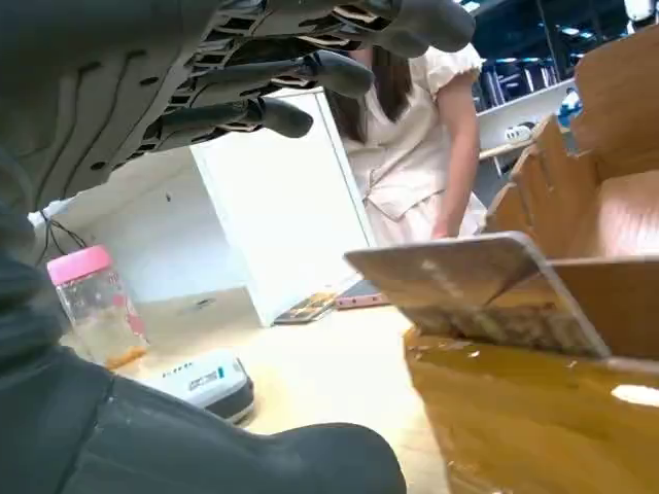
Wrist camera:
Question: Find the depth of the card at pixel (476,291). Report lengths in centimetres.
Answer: around 9.5 cm

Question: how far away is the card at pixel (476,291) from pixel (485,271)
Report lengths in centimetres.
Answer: around 0.9 cm

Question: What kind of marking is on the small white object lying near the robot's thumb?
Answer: It has dark printed lettering on its white surface.

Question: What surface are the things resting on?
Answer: A light-coloured tabletop

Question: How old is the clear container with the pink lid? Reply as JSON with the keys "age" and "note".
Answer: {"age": null, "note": "The photo can't show how old the container is."}

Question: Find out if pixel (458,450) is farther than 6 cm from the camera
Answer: yep

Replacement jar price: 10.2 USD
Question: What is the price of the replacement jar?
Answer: The replacement jar costs 10.2 USD.

